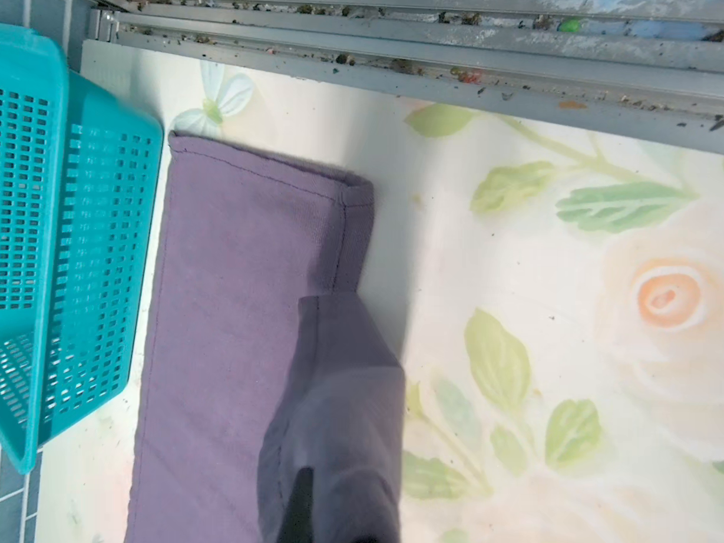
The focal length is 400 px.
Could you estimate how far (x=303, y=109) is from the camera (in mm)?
285

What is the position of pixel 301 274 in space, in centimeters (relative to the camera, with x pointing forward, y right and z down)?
(28.3, -4.4, 0.2)

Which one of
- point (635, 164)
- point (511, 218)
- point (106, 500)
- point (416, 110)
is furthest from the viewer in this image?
point (106, 500)

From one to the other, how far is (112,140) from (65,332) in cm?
16.3

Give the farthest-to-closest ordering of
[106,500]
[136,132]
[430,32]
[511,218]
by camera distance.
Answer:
[106,500] > [136,132] > [430,32] > [511,218]

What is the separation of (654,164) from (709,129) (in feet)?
0.101

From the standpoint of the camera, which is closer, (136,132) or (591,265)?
(591,265)

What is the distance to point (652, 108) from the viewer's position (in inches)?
8.34

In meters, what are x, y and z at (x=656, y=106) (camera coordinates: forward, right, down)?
(0.212, 0.144, -0.077)

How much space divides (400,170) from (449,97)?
0.048m

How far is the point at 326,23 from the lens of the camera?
31.6cm

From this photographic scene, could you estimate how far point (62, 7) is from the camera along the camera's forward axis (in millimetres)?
420

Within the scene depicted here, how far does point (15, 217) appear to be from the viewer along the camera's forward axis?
0.435 metres

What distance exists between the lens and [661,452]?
0.199m

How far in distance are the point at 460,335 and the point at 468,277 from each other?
0.105 feet

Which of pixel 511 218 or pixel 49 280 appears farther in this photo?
pixel 49 280

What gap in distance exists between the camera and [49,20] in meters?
0.413

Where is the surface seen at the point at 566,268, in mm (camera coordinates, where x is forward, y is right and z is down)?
(212, 100, -2)

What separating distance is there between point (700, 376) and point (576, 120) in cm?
12.2

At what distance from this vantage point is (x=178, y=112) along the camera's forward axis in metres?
0.356

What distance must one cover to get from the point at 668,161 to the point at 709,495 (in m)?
0.136

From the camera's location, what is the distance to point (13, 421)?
0.372 metres

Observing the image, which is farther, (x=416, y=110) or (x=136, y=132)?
(x=136, y=132)
